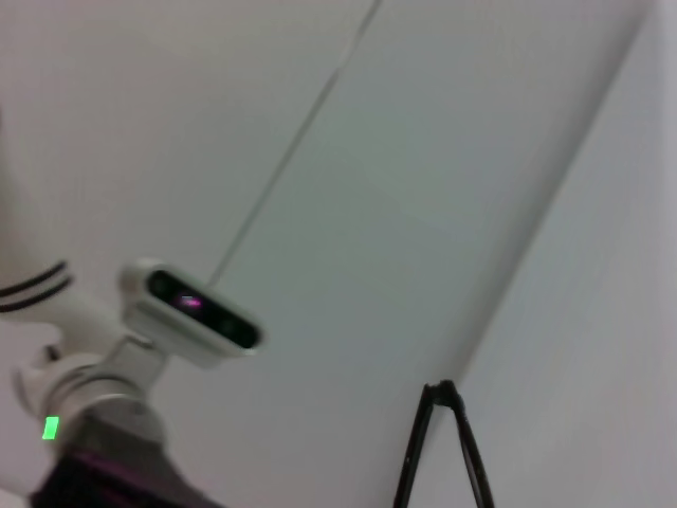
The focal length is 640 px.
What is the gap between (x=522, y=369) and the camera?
2.613ft

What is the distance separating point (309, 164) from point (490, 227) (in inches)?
10.08

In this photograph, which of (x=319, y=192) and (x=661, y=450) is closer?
(x=661, y=450)

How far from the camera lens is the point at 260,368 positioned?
80.5 cm

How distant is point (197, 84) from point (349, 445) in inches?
19.41

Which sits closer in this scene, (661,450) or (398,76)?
(661,450)

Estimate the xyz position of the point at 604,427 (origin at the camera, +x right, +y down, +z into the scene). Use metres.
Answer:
(0.259, 0.171, 0.647)

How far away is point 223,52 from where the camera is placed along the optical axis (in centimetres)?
71.5

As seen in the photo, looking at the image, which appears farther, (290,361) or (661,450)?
(290,361)

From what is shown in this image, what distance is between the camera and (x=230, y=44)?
716 millimetres

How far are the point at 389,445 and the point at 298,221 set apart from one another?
0.33 meters

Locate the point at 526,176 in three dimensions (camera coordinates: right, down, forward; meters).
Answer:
(0.236, -0.104, 0.842)

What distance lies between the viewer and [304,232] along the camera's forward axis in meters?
0.79

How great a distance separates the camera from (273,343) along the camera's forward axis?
802 mm

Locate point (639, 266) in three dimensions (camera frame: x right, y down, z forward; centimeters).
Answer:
(32.4, 1.1, 71.2)

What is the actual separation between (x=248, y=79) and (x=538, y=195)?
1.309 ft

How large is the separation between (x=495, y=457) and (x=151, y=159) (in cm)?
52.5

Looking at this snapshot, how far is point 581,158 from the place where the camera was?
2.782 feet

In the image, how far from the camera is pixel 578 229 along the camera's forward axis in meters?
0.81

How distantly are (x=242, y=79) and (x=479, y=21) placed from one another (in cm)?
29.9

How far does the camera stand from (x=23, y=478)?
733 millimetres
